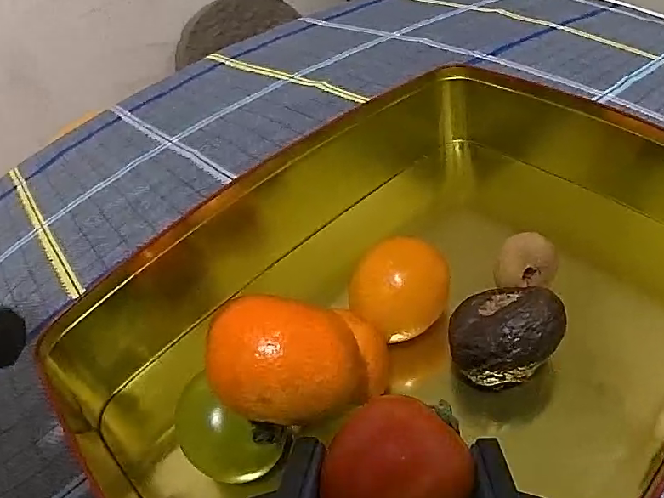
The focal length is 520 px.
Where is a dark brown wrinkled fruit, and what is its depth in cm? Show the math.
Position in the image: (504, 334)
Opposite edges: (450, 340), (563, 336)
Span in the image = √((563 - 450)² + (340 - 336)²) = 113 px
Real span ≈ 3.6 cm
Distance = focal length · real span / span in the image = 520 · 3.6 / 113 = 16.6 cm
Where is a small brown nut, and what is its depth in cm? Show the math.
Position in the image: (527, 261)
Opposite edges: (496, 259), (557, 259)
Span in the image = 557 - 496 = 61 px
Real span ≈ 2.2 cm
Distance = focal length · real span / span in the image = 520 · 2.2 / 61 = 18.8 cm
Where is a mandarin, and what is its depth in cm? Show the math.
Position in the image: (281, 360)
Opposite edges: (277, 423), (296, 301)
Span in the image = √((296 - 277)² + (423 - 301)²) = 123 px
Real span ≈ 3.0 cm
Distance = focal length · real span / span in the image = 520 · 3.0 / 123 = 12.7 cm
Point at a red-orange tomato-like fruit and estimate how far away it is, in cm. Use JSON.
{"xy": [395, 468], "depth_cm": 9.9}
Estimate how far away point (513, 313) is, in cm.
15.9
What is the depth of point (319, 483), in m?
0.106
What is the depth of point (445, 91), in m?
0.245
